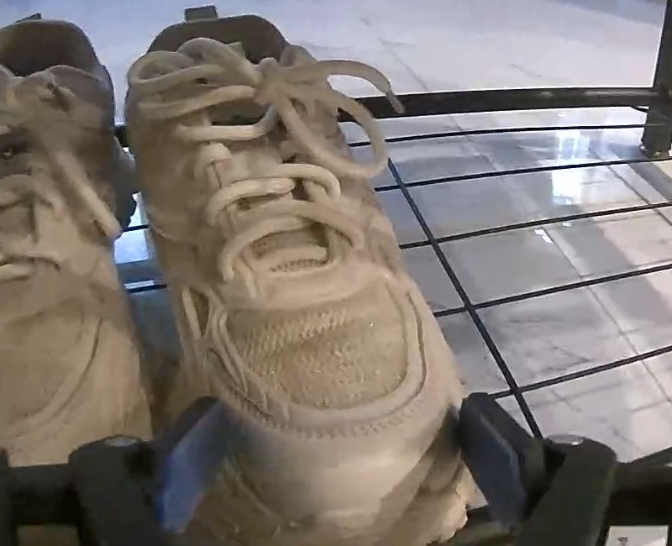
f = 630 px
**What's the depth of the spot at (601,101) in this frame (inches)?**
16.8 in.

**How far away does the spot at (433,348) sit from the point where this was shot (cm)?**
15.6 cm.

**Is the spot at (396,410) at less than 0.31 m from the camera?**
Yes.

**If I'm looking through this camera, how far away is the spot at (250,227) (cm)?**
16.1 cm.

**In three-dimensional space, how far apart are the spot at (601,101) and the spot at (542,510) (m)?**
0.425 m.

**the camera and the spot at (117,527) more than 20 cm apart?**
No.

